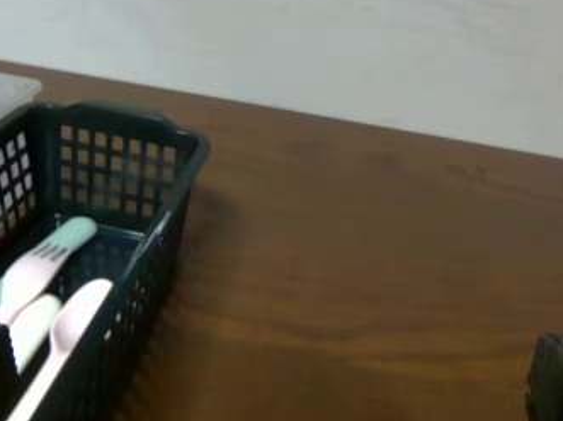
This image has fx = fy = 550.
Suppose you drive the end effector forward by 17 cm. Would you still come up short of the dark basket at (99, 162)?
yes

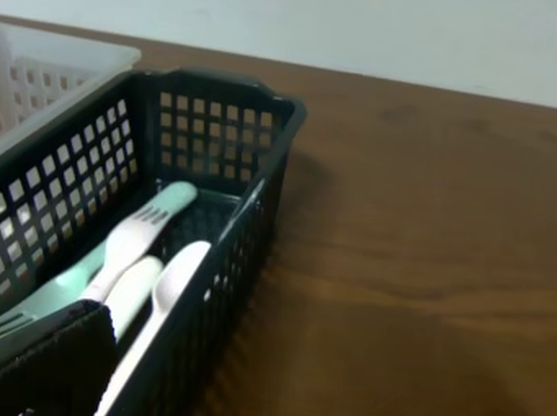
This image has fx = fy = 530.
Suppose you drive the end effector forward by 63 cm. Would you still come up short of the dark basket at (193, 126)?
no

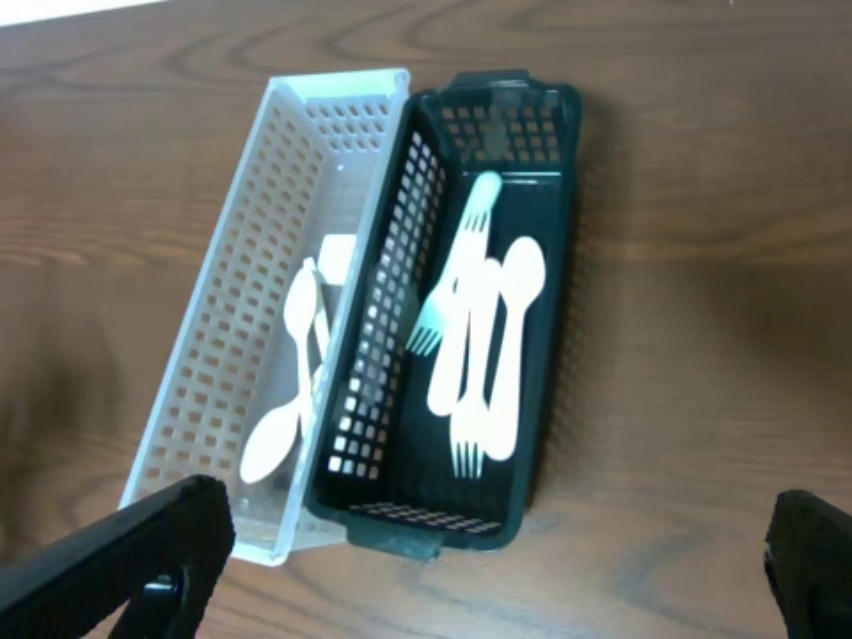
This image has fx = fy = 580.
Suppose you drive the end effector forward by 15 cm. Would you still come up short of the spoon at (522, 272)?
yes

